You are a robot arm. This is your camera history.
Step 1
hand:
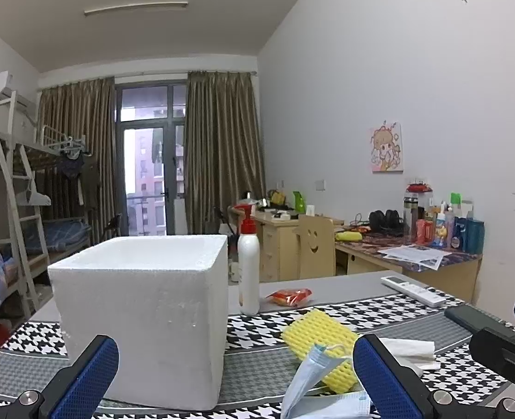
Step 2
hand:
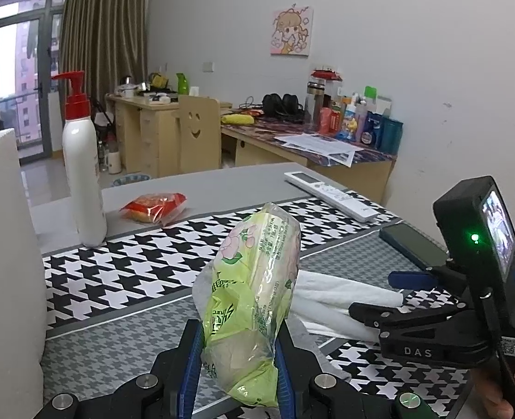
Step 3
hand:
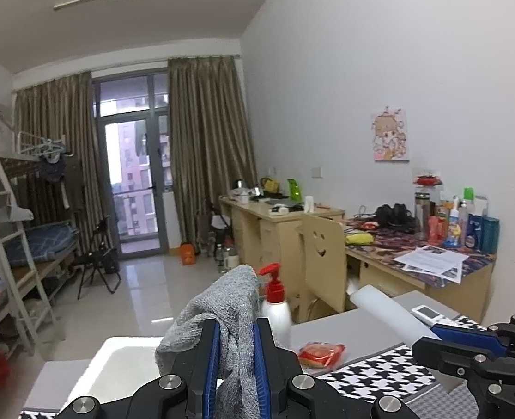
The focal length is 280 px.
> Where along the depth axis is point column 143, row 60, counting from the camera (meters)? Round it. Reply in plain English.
Point column 143, row 60 sits 3.4m from the camera.
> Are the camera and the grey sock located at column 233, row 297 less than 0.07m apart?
No.
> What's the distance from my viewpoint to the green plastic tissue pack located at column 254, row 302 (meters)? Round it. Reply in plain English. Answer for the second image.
The distance from the camera to the green plastic tissue pack located at column 254, row 302 is 0.1m.
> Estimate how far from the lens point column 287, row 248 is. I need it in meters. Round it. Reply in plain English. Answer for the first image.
Point column 287, row 248 appears at a camera distance of 2.0m.
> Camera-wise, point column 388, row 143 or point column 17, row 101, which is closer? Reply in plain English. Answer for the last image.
Comparing point column 388, row 143 with point column 17, row 101, the nearer to the camera is point column 388, row 143.
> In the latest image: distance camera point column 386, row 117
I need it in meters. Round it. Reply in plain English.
Judging by eye, point column 386, row 117 is 1.5m from the camera.
